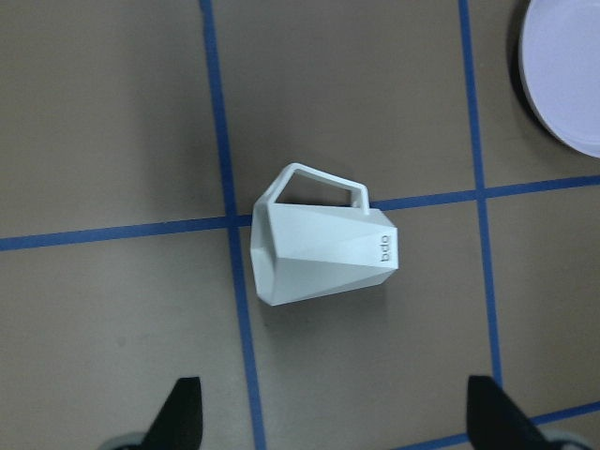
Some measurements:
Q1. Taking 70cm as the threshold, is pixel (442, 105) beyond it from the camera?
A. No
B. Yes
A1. A

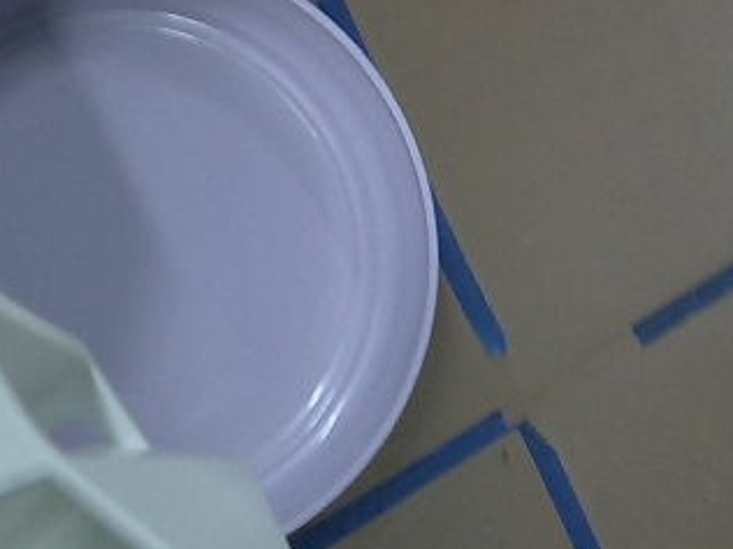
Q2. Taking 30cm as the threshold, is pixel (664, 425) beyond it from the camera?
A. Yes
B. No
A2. A

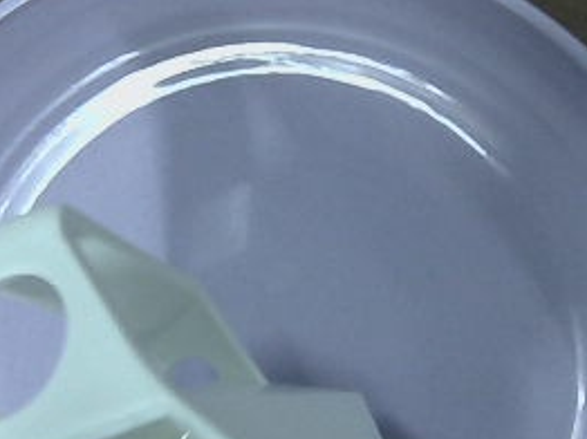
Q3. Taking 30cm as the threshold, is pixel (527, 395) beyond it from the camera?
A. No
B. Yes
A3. A

